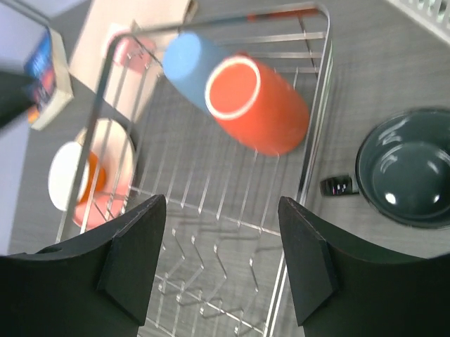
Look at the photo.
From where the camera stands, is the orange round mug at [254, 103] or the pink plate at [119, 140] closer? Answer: The orange round mug.
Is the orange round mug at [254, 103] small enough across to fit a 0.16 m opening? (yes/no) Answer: Yes.
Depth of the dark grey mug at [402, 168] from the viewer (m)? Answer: 0.270 m.
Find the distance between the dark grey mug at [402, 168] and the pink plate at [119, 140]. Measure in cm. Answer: 43.3 cm.
